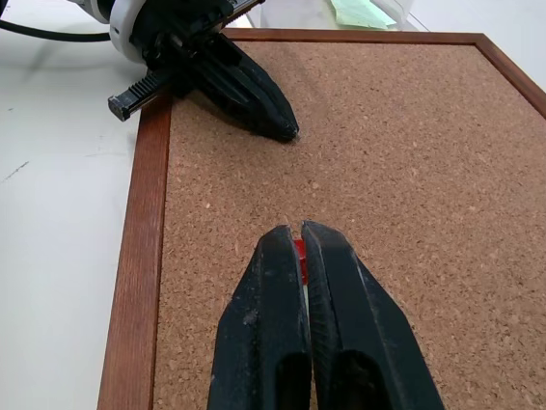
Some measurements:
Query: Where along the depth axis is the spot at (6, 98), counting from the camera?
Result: about 24.5 cm
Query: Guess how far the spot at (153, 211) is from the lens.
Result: about 18.1 cm
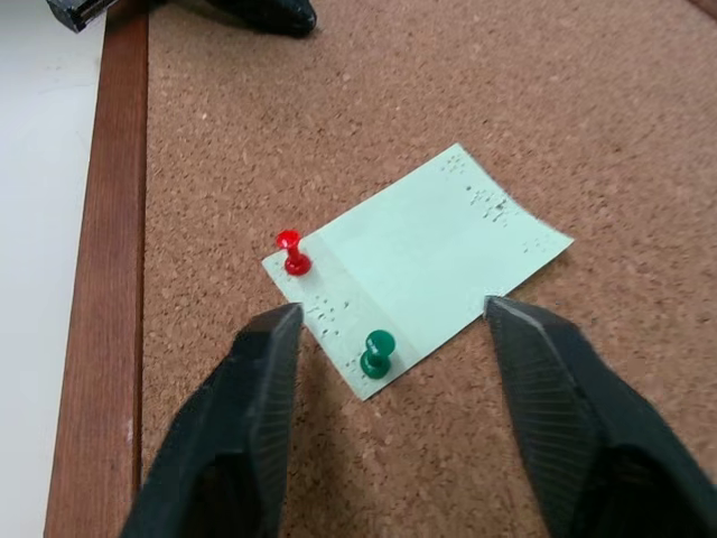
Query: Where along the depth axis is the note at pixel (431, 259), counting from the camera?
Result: about 13.0 cm
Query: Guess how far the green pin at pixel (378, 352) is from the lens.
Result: about 10.5 cm
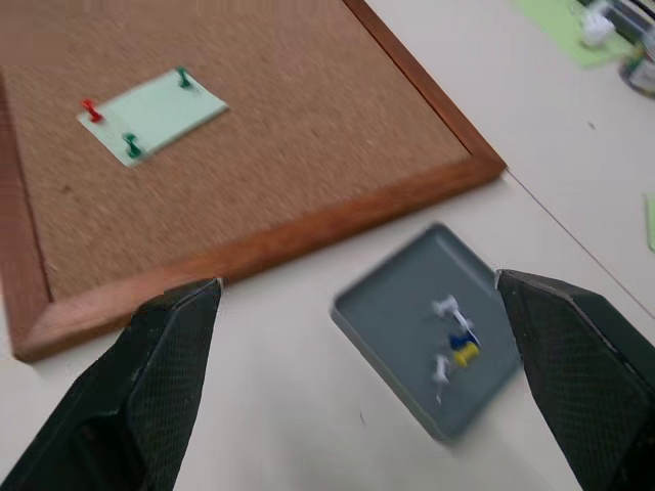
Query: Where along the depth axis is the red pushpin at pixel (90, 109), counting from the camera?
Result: about 24.0 cm
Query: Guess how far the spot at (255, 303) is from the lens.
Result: about 21.3 cm
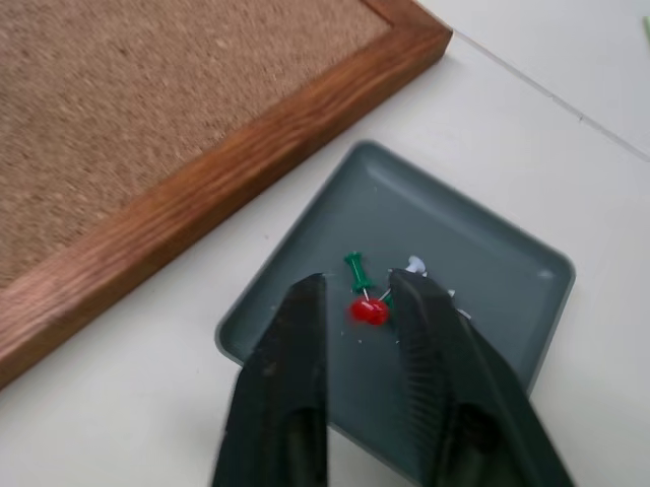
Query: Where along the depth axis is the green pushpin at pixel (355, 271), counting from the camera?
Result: about 14.2 cm
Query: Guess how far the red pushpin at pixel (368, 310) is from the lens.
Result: about 13.7 cm
